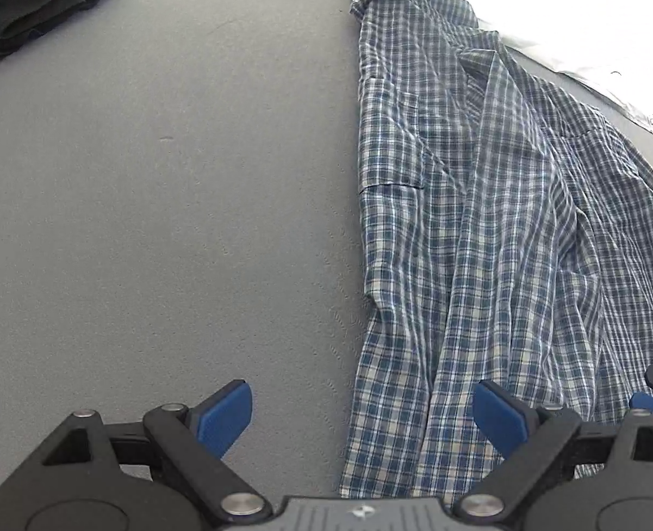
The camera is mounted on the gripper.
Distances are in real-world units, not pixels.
* **the point at x=534, y=275 to the point at x=72, y=424 straight line:** 25.5 cm
* **line length the point at x=551, y=181 to the point at x=612, y=44:** 41.6 cm
* **farther from lens, the point at x=72, y=424 or the point at x=534, y=275:** the point at x=534, y=275
* **the point at x=539, y=323 distance from lens:** 22.9 cm
* **the point at x=573, y=229 ↔ the point at x=539, y=323 distance:** 9.7 cm
* **distance from camera to the point at x=573, y=229:** 27.2 cm
